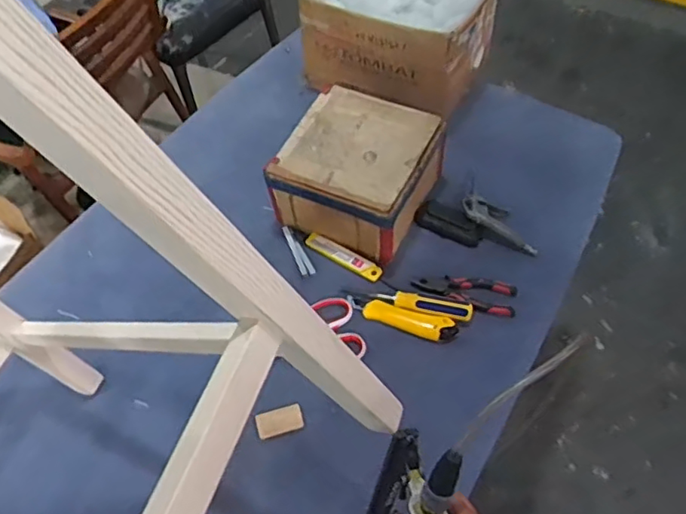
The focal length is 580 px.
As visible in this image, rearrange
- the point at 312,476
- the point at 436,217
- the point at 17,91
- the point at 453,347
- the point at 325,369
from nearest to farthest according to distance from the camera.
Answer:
the point at 17,91
the point at 325,369
the point at 312,476
the point at 453,347
the point at 436,217

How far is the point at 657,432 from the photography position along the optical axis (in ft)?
4.87

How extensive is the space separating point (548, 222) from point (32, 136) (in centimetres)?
96.2

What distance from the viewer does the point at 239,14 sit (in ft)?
6.75

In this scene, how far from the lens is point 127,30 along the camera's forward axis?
5.034 ft

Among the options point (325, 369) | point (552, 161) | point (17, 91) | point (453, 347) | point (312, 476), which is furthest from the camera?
point (552, 161)

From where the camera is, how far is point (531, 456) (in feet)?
4.85

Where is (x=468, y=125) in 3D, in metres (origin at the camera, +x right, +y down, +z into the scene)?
(0.242, -0.254, 1.129)

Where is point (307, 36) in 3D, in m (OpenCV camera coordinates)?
(-0.067, -0.410, 1.086)

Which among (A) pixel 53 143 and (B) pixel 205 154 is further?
(B) pixel 205 154

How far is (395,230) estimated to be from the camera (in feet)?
2.89

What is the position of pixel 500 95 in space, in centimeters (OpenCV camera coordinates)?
(28.9, -29.6, 106.9)

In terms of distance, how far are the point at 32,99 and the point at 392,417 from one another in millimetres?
389

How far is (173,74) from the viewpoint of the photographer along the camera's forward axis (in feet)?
6.03

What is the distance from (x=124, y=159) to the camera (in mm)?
333

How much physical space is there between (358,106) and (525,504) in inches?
41.64

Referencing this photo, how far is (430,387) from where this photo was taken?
2.647 feet

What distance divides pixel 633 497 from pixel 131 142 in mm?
1506

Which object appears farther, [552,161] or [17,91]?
[552,161]

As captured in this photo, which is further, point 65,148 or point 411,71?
point 411,71

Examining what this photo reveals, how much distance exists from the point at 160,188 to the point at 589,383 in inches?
58.69

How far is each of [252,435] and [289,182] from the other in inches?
14.45

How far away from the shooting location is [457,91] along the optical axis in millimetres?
1063
